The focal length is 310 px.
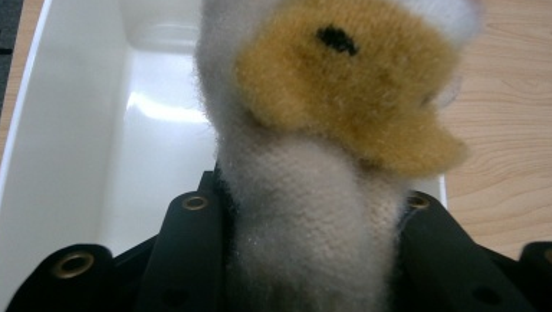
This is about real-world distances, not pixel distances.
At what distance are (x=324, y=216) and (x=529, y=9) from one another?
42.5 centimetres

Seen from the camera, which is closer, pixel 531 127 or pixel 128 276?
pixel 128 276

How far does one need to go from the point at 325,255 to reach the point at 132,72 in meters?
0.235

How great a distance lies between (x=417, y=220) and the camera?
0.244 ft

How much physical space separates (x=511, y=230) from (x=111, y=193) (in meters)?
0.328

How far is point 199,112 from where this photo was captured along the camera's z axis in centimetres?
24.4

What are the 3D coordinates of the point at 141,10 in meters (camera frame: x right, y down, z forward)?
(-0.104, -0.112, 0.238)

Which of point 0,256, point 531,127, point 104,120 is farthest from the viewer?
point 531,127

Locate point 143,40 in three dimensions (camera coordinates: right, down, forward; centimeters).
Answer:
(-10.7, -9.3, 24.8)

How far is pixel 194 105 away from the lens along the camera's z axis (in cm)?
24.5

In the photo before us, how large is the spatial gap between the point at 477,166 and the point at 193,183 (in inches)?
9.81

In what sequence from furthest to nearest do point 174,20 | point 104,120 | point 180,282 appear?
1. point 174,20
2. point 104,120
3. point 180,282

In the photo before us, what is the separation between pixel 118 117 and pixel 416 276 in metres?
0.232

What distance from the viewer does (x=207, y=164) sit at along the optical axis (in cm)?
23.5

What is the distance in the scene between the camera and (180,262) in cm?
5.9

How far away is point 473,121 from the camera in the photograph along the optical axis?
0.296 m

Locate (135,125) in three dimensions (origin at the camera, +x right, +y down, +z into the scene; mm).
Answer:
(-107, -23, 234)

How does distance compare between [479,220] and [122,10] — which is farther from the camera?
[479,220]

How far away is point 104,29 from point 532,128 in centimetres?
38.0

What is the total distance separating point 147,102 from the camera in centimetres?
23.9

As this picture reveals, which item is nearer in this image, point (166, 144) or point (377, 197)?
point (377, 197)

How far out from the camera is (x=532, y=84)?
321mm

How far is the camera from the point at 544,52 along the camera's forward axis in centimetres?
33.5
